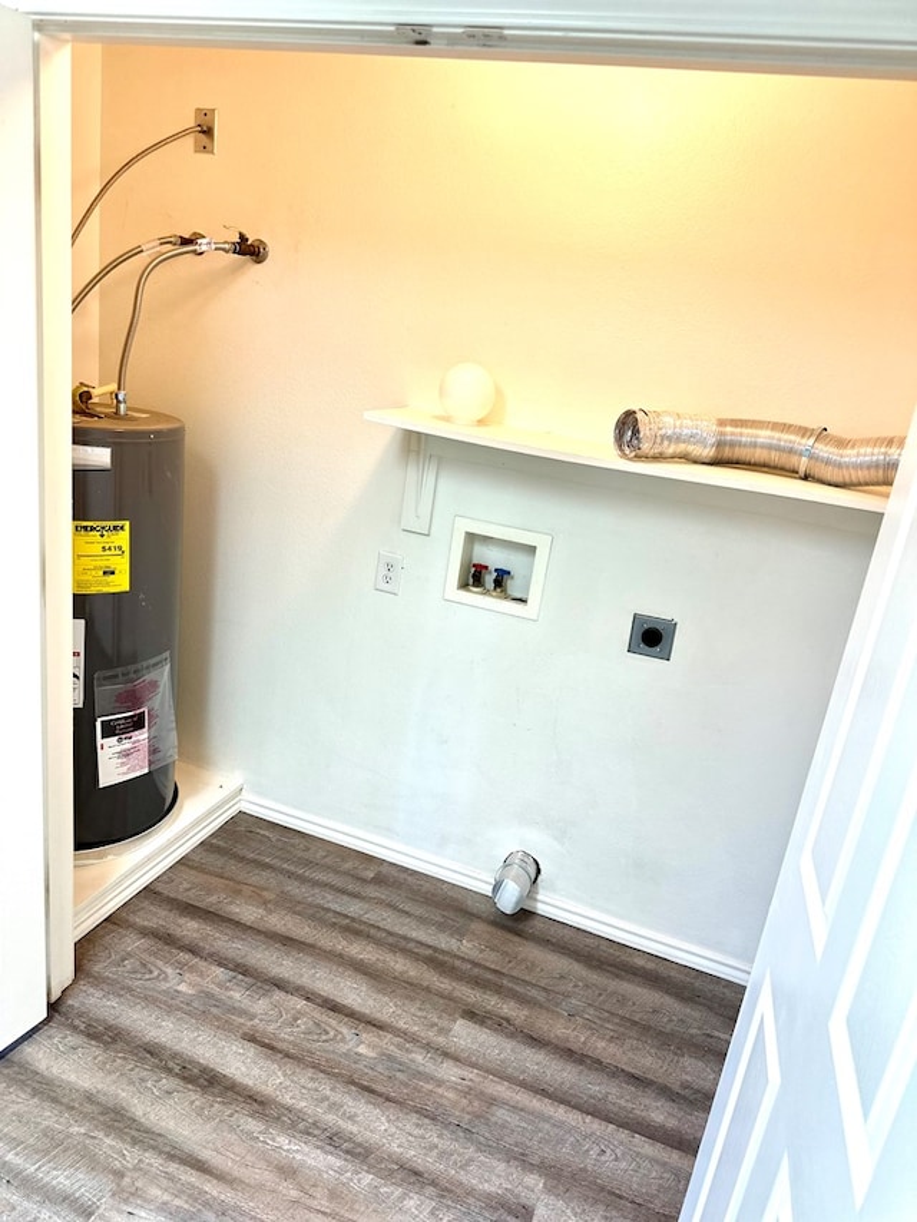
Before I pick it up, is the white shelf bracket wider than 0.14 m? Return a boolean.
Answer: False
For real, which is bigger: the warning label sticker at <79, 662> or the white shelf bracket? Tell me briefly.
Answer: the white shelf bracket
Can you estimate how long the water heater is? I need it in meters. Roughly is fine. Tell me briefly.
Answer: 1.1 m or so.
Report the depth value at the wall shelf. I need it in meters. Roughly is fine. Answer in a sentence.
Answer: It's about 2.6 m away.
